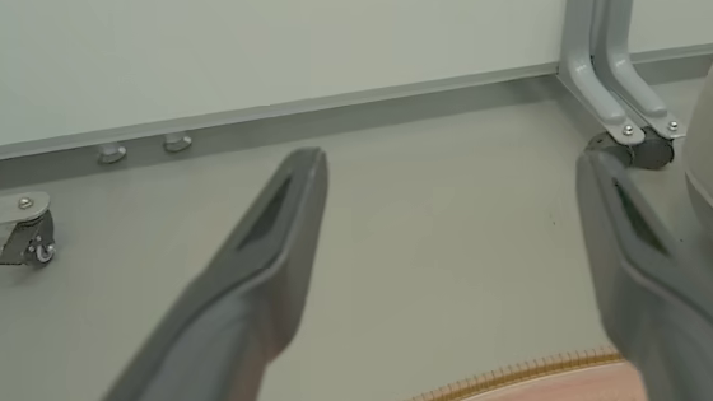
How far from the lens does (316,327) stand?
66.6 cm

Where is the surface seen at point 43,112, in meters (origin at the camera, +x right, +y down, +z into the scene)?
(-0.376, -0.108, 0.790)

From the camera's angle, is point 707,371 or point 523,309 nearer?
point 707,371

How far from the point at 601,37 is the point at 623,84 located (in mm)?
79

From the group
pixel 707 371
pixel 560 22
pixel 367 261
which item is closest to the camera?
pixel 707 371

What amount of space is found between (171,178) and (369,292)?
0.338m

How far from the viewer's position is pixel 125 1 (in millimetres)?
722

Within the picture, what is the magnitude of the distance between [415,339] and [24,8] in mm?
555

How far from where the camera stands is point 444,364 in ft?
2.034

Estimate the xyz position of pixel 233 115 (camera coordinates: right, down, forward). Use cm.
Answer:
(-16.2, -11.5, 84.7)

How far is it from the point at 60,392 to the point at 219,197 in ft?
0.940

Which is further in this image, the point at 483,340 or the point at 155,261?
the point at 155,261

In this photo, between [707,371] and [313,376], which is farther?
[313,376]

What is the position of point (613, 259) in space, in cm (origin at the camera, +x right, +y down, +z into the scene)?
(3.6, 0.8, 8.4)

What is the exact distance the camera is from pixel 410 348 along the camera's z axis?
0.640 meters

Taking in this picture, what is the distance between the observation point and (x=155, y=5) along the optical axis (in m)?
0.730

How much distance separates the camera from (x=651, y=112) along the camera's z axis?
2.651ft

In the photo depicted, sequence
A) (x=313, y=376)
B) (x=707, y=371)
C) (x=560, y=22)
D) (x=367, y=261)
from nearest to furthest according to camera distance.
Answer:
1. (x=707, y=371)
2. (x=313, y=376)
3. (x=367, y=261)
4. (x=560, y=22)

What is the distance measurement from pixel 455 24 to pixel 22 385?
2.099ft

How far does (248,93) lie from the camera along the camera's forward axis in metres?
0.830

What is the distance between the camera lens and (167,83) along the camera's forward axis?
2.618ft

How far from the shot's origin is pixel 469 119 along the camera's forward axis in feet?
3.020

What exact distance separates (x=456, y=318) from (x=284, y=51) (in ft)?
1.305
